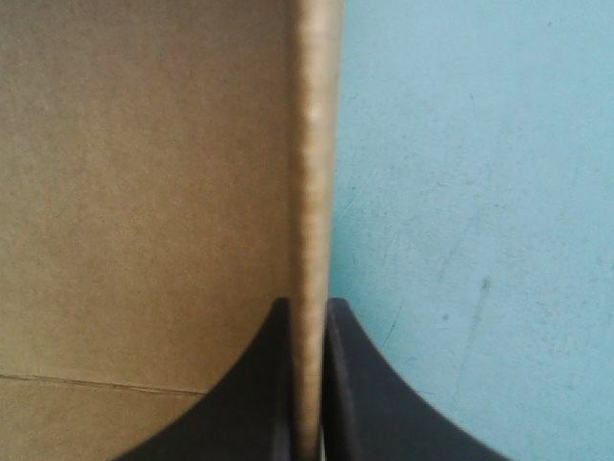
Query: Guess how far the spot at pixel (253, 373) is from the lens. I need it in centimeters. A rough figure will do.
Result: 8 cm
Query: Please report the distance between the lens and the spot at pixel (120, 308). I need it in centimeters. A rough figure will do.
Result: 20 cm
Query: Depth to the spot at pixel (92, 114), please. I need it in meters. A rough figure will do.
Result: 0.17 m
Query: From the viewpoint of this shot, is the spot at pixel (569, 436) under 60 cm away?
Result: yes
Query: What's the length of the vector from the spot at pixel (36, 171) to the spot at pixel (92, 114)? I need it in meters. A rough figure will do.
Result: 0.03 m
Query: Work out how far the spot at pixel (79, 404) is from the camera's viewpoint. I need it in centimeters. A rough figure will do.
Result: 21 cm
